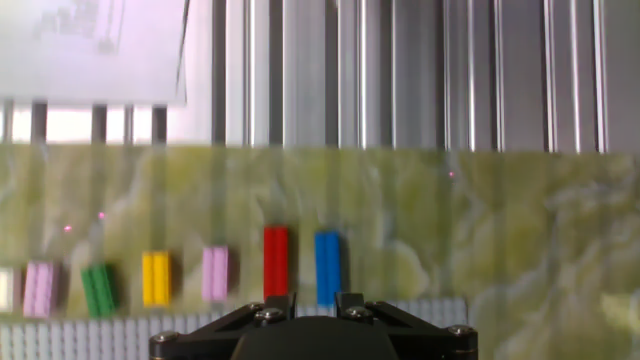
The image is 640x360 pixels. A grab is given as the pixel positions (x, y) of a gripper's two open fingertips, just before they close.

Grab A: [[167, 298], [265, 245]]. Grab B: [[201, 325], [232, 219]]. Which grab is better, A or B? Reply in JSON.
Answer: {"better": "B", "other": "blocked"}

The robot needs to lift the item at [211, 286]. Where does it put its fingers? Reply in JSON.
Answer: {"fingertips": [[188, 272], [244, 272]]}

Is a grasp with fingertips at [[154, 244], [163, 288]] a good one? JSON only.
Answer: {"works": false, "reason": "finger_hits_object"}

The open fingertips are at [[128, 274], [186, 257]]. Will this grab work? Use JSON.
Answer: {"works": true}

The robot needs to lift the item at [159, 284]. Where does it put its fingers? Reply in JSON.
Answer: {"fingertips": [[129, 280], [189, 274]]}

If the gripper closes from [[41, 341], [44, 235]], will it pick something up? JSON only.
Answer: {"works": true}

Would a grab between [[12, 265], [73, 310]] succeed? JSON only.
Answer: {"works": false, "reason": "slips"}

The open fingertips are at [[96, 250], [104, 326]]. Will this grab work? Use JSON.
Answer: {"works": true}

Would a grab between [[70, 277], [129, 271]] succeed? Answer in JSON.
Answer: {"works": true}

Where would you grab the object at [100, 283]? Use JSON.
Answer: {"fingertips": [[70, 296], [131, 281]]}

